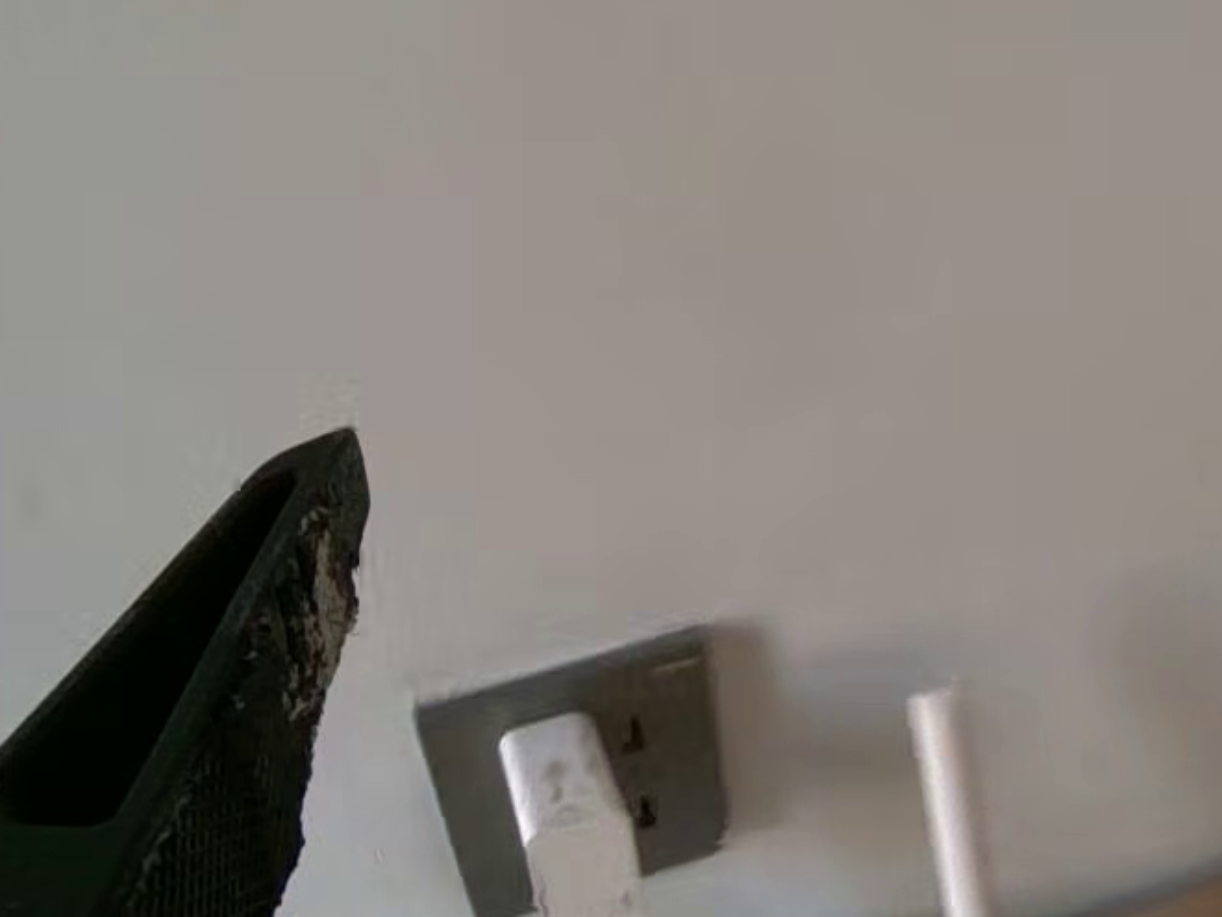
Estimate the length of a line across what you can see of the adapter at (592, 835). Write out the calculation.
True size: about 3.0 cm
Edges: (527, 852), (634, 825)
Apparent size = sqrt((634 - 527)^2 + (852 - 825)^2) = 110 px
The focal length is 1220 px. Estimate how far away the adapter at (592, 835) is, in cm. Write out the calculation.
Distance from the camera = focal length * true size / apparent size = 1220 * 3.0 / 110 = 33.3 cm
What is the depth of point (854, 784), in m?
0.408
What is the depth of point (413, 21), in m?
0.275
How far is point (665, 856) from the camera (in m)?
0.397
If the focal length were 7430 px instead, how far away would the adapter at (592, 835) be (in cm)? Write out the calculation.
Distance from the camera = focal length * true size / apparent size = 7430 * 3.0 / 110 = 202.6 cm
